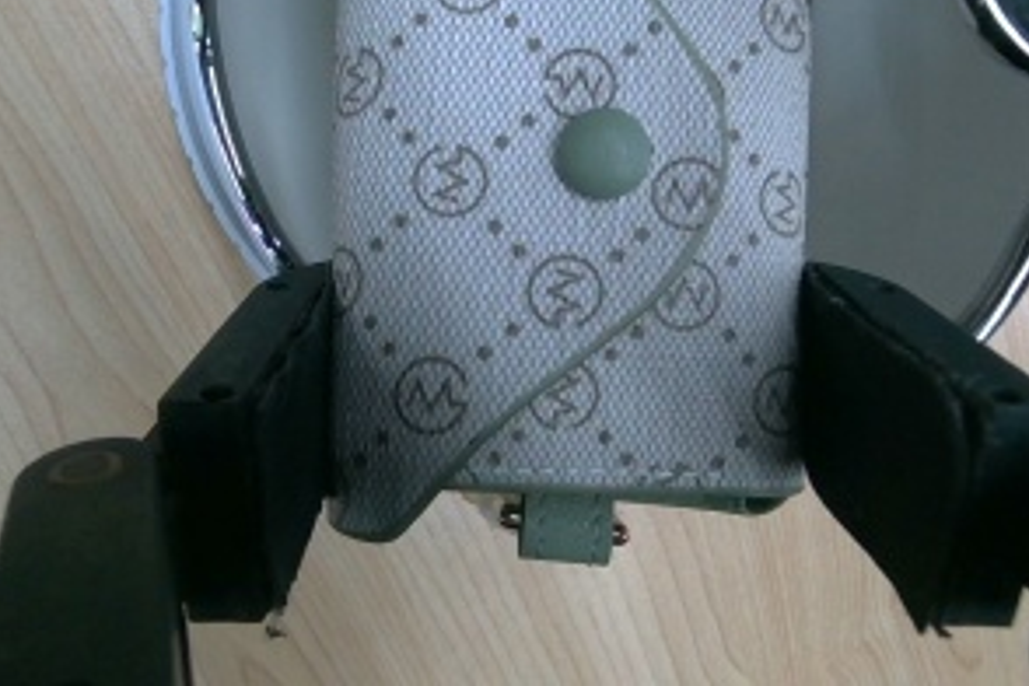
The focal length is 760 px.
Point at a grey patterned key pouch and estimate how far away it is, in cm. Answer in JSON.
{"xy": [572, 50], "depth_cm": 8.6}
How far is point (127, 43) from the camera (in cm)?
16.0
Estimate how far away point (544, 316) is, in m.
0.086
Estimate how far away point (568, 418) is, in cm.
8.6
